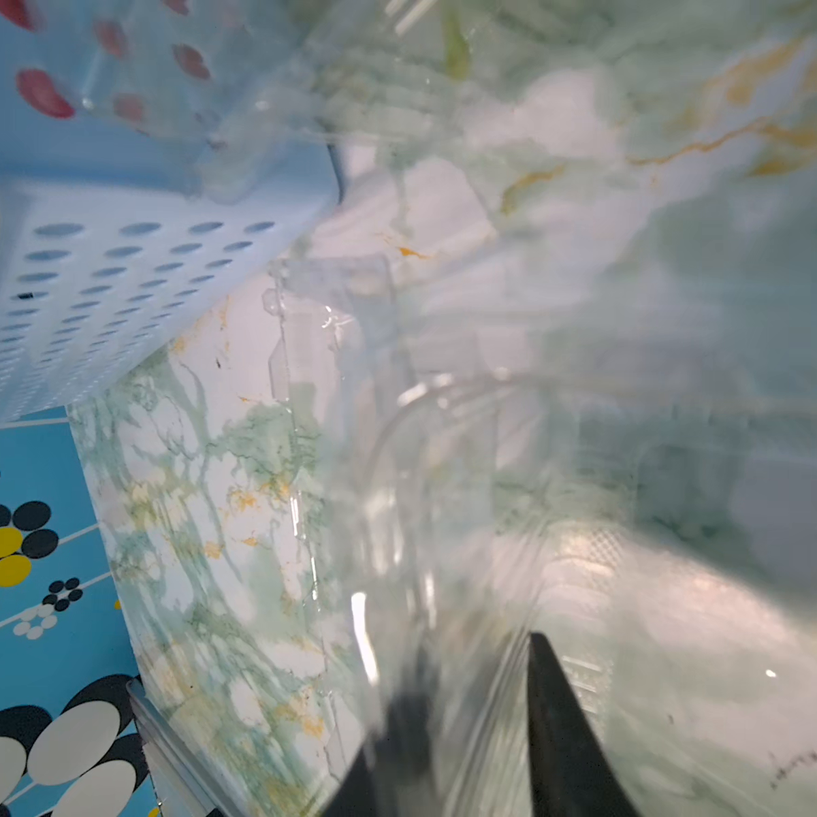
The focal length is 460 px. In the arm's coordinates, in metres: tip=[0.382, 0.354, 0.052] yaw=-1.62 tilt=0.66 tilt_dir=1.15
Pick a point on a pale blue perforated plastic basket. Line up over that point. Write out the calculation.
Pale blue perforated plastic basket: at (47, 257)
Where the gripper would land: (547, 573)
Error right in the image ≈ -0.100 m
Error up in the image ≈ 0.076 m
Image right, in the arm's axes = (cos(yaw), sin(yaw)) = (cos(-1.62), sin(-1.62)) = (-0.049, -0.999)
Image up, in the arm's axes = (-sin(yaw), cos(yaw)) = (0.999, -0.049)
Move = error right × image right + error up × image up = -0.100 × (-0.049, -0.999) + 0.076 × (0.999, -0.049) = (0.081, 0.096) m
New position = tip + move = (0.382, 0.354) + (0.081, 0.096) = (0.463, 0.450) m
Distance to move = √(0.081² + 0.096²) = 0.126 m
Lined up to begin with (within 0.02 m)? 0.126 ≥ 0.02, so no
